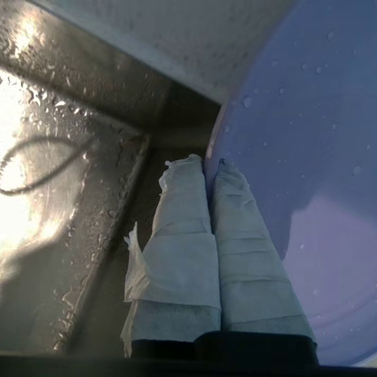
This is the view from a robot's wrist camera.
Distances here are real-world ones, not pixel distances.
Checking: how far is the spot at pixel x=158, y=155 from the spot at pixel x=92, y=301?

That's roughly 20 cm.

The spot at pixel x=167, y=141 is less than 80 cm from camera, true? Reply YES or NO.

YES

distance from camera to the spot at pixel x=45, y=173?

The camera is 38 cm from the spot at pixel x=45, y=173.

